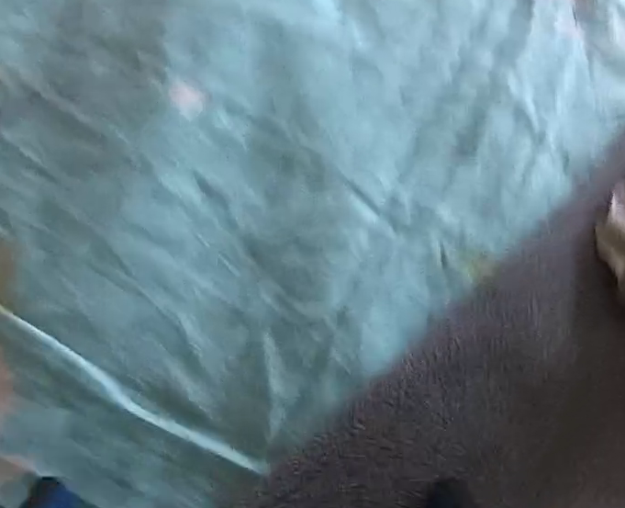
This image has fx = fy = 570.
### Tell me how far into the scene the spot at pixel x=549, y=454 sits, measured from the camera. (Unit: mm) Answer in a sentence.
In camera coordinates, the spot at pixel x=549, y=454 has a depth of 130mm.

### Tell me how far into the scene the spot at pixel x=15, y=96 sits, measured from the camera. (Unit: mm) Answer in a sentence.
In camera coordinates, the spot at pixel x=15, y=96 has a depth of 151mm.

### Tell me how far into the scene the spot at pixel x=171, y=491 sits, measured from the camera. (Unit: mm) Answer in a sentence.
In camera coordinates, the spot at pixel x=171, y=491 has a depth of 113mm.

